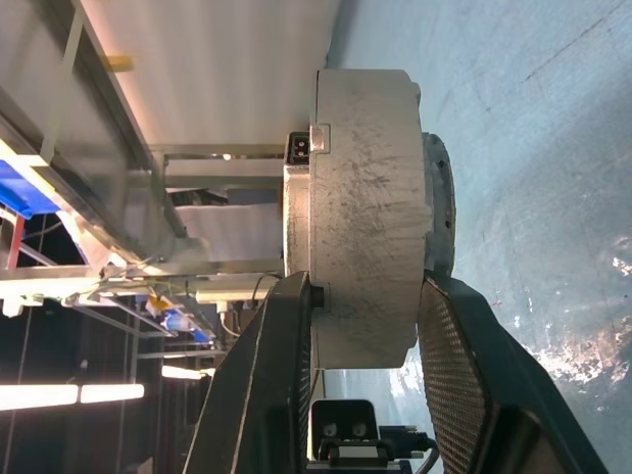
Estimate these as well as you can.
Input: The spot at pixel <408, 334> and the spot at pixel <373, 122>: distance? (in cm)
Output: ~5.2 centimetres
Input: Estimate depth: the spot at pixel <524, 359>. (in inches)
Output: ~2.6 inches
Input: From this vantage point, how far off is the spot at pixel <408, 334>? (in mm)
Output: ~98 millimetres
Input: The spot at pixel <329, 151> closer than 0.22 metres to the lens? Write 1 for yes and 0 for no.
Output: 1
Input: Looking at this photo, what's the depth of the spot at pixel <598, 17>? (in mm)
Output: ~159 millimetres
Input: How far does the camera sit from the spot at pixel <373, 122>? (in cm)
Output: ~9.6 centimetres
